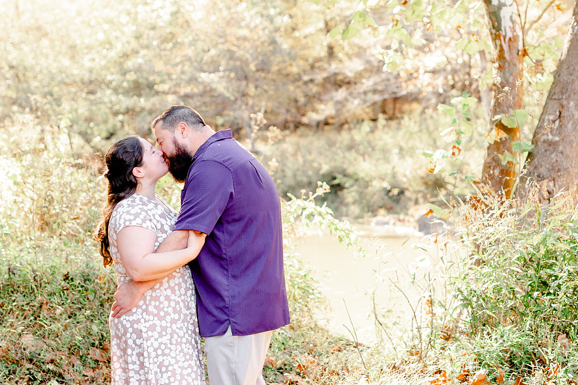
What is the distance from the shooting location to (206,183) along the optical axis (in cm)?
416

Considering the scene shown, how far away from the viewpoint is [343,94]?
29.4m

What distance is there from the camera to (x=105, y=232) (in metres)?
4.44

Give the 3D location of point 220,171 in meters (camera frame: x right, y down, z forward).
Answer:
(-0.29, -0.09, 4.19)

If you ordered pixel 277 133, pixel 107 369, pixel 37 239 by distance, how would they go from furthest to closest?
1. pixel 277 133
2. pixel 37 239
3. pixel 107 369

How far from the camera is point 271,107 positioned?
27.1 meters

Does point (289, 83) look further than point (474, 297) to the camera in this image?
Yes

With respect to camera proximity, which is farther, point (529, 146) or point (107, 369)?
point (107, 369)

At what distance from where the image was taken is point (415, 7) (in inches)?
300

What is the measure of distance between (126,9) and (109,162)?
23.7m

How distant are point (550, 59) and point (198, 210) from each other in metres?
4.48

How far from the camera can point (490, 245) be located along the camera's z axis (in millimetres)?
6300

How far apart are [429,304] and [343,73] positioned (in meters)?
23.4

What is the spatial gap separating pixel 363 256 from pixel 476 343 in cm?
393

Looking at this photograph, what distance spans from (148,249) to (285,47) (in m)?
22.7

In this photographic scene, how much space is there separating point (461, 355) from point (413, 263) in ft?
5.43

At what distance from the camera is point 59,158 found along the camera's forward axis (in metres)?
11.6

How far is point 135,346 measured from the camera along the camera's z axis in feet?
14.3

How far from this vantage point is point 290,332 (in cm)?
899

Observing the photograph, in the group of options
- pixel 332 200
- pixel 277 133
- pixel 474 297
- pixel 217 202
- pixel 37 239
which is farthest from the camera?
pixel 332 200

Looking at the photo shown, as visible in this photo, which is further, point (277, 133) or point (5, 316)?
point (277, 133)

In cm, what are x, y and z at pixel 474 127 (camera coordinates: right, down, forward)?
(151, -53, 754)

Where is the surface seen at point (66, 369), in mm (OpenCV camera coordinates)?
(-1843, 1482, 8126)
